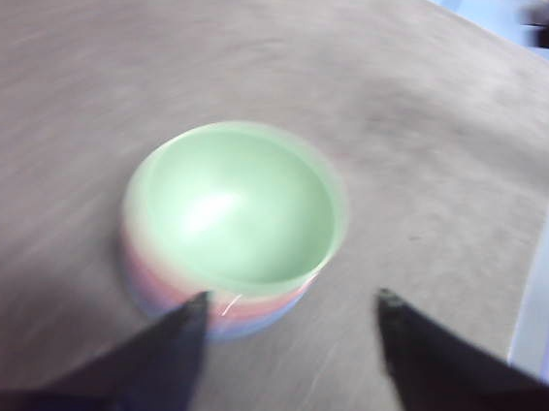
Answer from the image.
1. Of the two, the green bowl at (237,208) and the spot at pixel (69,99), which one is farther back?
The spot at pixel (69,99) sits farther back.
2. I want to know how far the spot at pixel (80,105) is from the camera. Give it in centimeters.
The depth is 42.5 cm.
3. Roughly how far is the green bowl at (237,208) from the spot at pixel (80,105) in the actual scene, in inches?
Somewhere around 8.0 in.
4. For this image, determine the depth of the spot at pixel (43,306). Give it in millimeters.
That's 295 mm.
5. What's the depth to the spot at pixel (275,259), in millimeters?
That's 319 mm.
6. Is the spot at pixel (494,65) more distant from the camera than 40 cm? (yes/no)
Yes.
